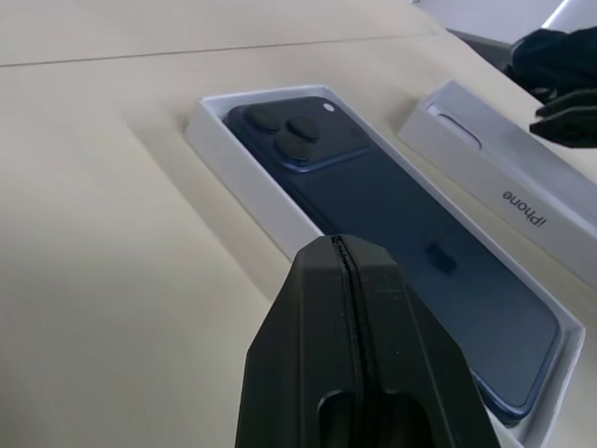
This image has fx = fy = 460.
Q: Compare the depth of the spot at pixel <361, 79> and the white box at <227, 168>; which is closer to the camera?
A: The white box at <227, 168>.
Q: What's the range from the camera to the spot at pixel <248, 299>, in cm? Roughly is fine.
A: 15 cm.
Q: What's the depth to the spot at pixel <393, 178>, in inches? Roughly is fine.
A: 9 in.
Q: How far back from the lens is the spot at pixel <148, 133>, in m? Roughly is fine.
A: 0.18 m.
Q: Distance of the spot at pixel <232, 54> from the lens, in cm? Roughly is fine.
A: 26 cm.
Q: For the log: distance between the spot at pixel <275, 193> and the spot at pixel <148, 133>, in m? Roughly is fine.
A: 0.06 m.
